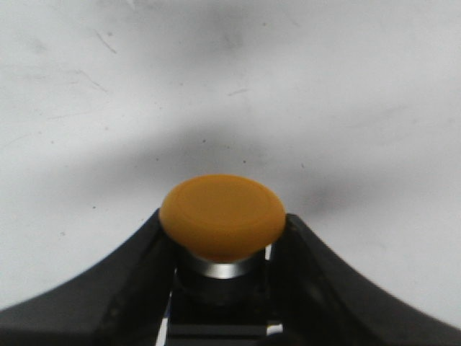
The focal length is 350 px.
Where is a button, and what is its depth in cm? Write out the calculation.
Position in the image: (225, 216)
Edges: (159, 218), (284, 218)
Apparent span = 284 − 159 = 125 px
True span ≈ 3.8 cm
Depth = focal length × true span ÷ apparent span = 350 × 3.8 ÷ 125 = 10.6 cm
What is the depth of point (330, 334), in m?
0.073
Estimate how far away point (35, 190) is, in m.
0.178
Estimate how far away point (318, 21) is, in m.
0.165
